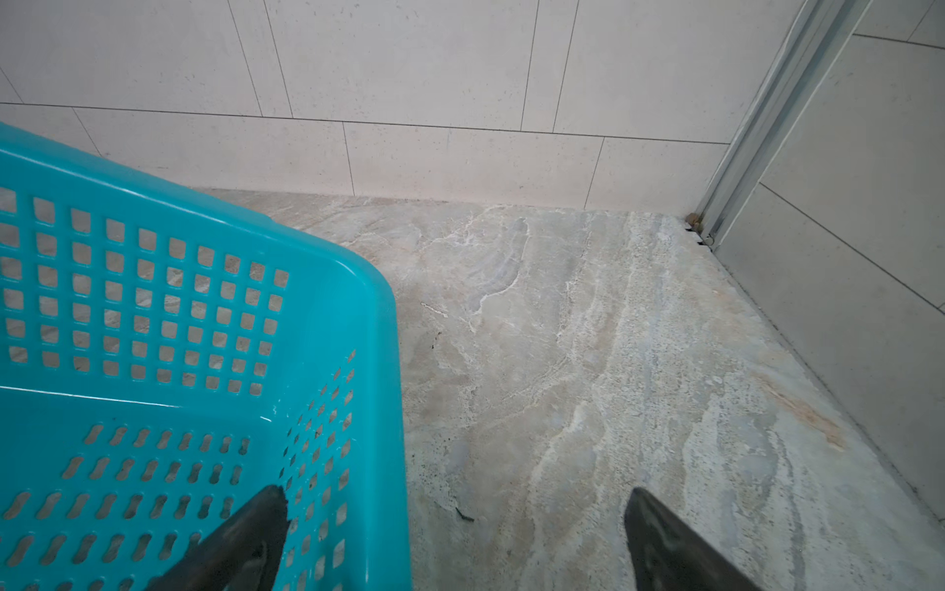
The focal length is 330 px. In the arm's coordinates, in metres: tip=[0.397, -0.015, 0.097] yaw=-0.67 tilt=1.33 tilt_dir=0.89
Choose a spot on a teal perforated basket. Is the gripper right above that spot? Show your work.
Teal perforated basket: pixel (328, 316)
Spot straight below the gripper: (449, 584)
Error right in the image: about -0.060 m
Error up in the image: about 0.082 m
Image right, in the arm's axes = (cos(yaw), sin(yaw)) = (cos(-0.67), sin(-0.67)) = (0.784, -0.621)
Image up, in the arm's axes = (-sin(yaw), cos(yaw)) = (0.621, 0.784)
Move = error right * image right + error up * image up = -0.060 * (0.784, -0.621) + 0.082 * (0.621, 0.784) = (0.004, 0.102) m
New position = tip + move = (0.397, -0.015) + (0.004, 0.102) = (0.401, 0.087) m
Distance to move = sqrt(0.004^2 + 0.102^2) = 0.102 m
Lined up (within 0.02 m)? 0.102 >= 0.02, so no
